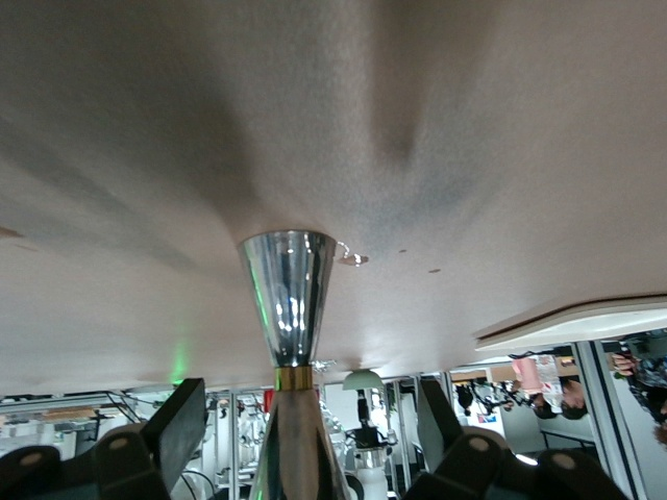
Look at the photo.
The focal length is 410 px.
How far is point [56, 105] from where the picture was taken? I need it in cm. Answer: 7.9
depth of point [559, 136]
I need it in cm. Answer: 10.5
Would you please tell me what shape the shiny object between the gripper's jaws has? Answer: It has an hourglass shape, with two cone-like cups meeting at a narrow middle.
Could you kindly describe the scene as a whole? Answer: The view appears upside down, with a pale surface filling the upper part of the picture and a shiny metal jigger standing against it between two dark gripper jaws. Along the bottom there is a busy, bright room with metal frames, various equipment and some people on the right.
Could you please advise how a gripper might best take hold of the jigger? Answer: I'd suggest closing the jaws gently around its narrow middle, where the wider ends can help keep it from slipping out.
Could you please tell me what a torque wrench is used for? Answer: A torque wrench is used to tighten a nut or bolt to a specific torque.
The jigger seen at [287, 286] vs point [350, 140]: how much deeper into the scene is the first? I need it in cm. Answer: 5.3
